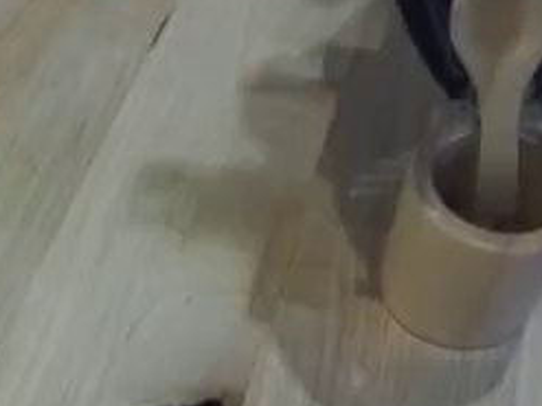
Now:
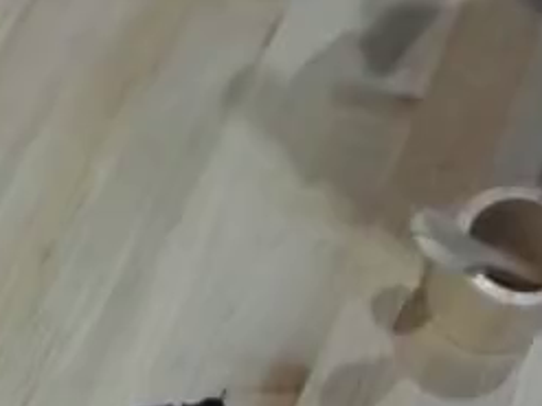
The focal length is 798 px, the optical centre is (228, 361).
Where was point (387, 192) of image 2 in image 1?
[315, 180]
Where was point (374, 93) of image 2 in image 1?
[293, 78]
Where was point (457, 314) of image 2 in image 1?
[424, 302]
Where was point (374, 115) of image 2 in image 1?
[288, 103]
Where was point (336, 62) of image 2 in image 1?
[237, 55]
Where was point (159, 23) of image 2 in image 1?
[24, 29]
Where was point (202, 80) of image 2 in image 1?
[80, 81]
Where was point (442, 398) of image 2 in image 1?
out of view
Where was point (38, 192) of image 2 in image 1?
out of view
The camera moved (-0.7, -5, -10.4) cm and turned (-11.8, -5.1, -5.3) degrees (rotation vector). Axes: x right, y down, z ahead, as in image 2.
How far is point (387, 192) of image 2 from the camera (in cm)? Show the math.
Same point in image 1: (315, 180)
Lens distortion: small
Without the rotation = (315, 180) rotated by (11.8, 5.1, 5.3) degrees = (423, 5)
Parallax in y = 5 − 192 = -187 px
Pixels from centre = 5 − 361 = -356 px
Depth = (focal length × move down − pixels from centre × move ahead) ÷ parallax = (798 × (-5) − (-356) × (-10.4)) ÷ (-187) = (-3990 − 3702.4) ÷ (-187) = -7692.4 ÷ (-187) = 41.1 cm
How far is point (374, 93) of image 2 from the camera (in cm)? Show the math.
Same point in image 1: (293, 78)
Lens distortion: small
Without the rotation = (293, 78) rotated by (11.8, 5.1, 5.3) degrees = (413, -118)
Parallax in y = -118 − 93 = -211 px
Pixels from centre = -118 − 361 = -479 px
Depth = (focal length × move down − pixels from centre × move ahead) ÷ parallax = (798 × (-5) − (-479) × (-10.4)) ÷ (-211) = (-3990 − 4981.6) ÷ (-211) = -8971.6 ÷ (-211) = 42.5 cm
